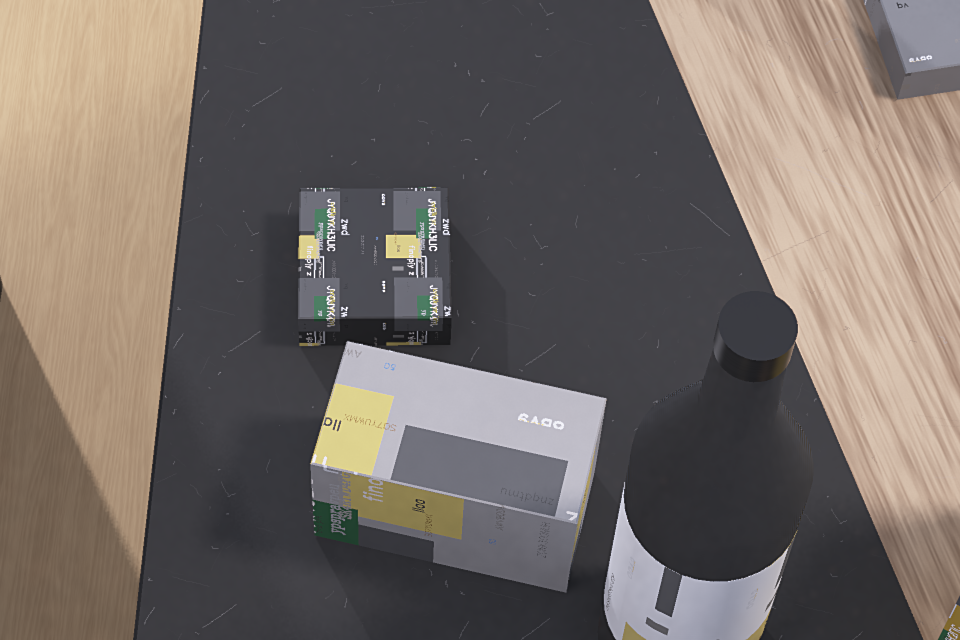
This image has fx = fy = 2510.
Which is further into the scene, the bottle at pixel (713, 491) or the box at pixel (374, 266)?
The box.
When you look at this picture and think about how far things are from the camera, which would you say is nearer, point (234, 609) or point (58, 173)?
Point (234, 609).
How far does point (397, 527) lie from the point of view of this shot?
~119 cm.
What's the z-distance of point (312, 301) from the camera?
~125 cm.
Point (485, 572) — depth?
~121 cm.
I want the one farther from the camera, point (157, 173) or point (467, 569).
Point (157, 173).
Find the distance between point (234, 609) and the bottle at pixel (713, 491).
~30 cm.
